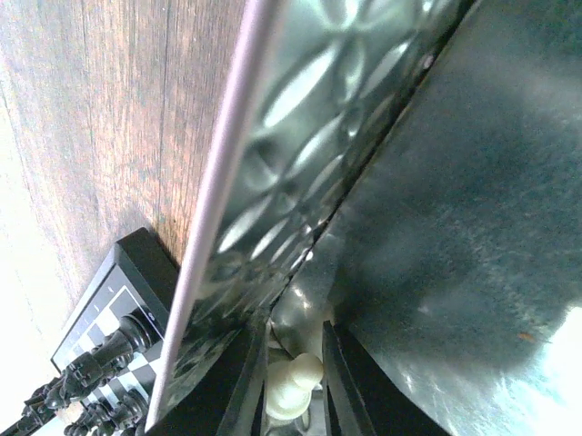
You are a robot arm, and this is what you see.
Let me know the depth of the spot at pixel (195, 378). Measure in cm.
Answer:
Around 8.4 cm
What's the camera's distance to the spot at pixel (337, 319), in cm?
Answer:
Around 9.7 cm
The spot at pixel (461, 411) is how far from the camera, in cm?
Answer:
Around 8.4 cm
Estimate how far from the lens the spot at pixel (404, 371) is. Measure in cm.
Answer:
Around 9.0 cm
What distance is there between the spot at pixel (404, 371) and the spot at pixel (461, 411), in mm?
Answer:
Around 15 mm
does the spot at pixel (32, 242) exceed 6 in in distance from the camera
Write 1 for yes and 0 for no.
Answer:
1
